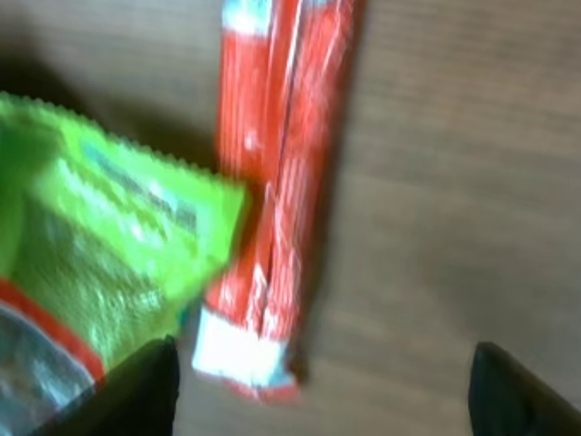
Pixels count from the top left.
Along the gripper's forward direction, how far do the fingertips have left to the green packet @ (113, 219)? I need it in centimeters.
about 6.2 centimetres
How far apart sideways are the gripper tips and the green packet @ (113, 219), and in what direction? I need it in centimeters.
left by 5.9 centimetres
